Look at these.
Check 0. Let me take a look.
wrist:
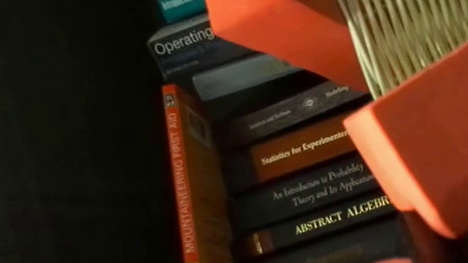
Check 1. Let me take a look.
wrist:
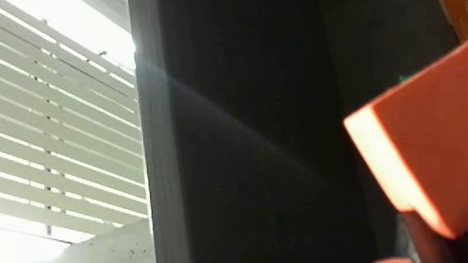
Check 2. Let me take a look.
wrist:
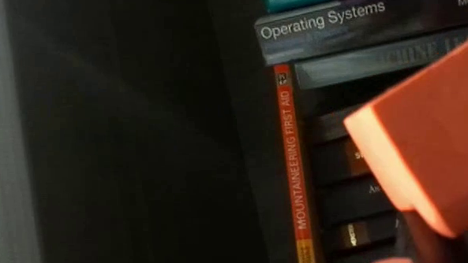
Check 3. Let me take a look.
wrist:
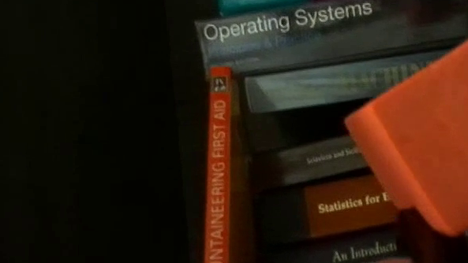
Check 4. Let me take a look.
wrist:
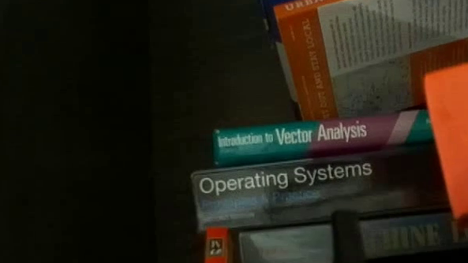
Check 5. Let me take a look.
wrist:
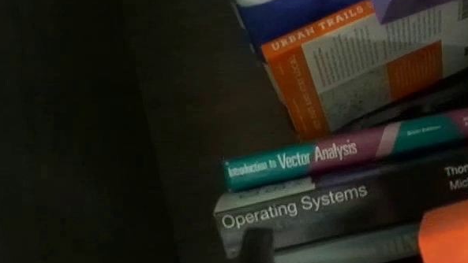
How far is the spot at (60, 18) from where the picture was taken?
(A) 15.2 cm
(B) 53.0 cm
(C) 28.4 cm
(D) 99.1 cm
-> (B)
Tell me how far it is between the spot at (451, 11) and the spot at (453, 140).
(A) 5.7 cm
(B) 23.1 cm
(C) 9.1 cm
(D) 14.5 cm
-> (C)
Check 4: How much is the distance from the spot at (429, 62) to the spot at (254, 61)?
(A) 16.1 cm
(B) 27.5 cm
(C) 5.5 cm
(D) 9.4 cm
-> (B)
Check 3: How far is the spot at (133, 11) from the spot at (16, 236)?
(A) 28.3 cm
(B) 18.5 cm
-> (A)
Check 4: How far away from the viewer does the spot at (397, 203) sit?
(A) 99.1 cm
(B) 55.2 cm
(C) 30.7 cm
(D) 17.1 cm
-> (C)
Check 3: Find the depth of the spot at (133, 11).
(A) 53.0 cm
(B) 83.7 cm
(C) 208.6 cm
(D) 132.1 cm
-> (A)
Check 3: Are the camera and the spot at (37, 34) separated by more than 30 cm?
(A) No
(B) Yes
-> (B)
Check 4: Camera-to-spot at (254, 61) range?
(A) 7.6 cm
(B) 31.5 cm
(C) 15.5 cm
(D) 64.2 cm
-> (D)
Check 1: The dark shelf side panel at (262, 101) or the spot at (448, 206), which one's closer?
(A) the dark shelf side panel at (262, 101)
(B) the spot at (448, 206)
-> (B)
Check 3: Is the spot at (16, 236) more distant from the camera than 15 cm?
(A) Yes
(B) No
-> (A)
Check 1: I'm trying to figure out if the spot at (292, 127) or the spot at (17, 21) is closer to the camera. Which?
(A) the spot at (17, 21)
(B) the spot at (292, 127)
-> (B)
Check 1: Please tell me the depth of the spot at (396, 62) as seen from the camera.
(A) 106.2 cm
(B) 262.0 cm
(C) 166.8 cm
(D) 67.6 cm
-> (D)
